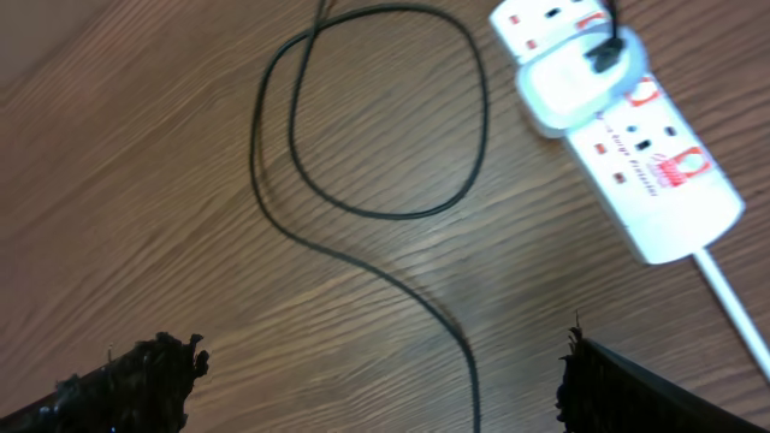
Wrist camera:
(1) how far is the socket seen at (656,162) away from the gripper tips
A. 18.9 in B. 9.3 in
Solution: B.
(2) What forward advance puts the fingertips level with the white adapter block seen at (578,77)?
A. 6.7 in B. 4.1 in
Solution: A.
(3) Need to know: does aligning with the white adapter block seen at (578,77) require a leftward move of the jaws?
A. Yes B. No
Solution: B.
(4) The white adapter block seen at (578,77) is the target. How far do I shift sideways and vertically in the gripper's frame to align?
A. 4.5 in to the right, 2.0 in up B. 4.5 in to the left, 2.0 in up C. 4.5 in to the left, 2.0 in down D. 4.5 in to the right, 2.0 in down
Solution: A.
